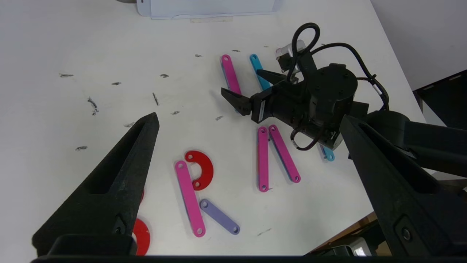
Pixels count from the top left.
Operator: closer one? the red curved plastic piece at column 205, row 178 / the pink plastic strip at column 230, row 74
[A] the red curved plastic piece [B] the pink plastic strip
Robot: A
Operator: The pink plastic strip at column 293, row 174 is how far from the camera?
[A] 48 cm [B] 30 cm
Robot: A
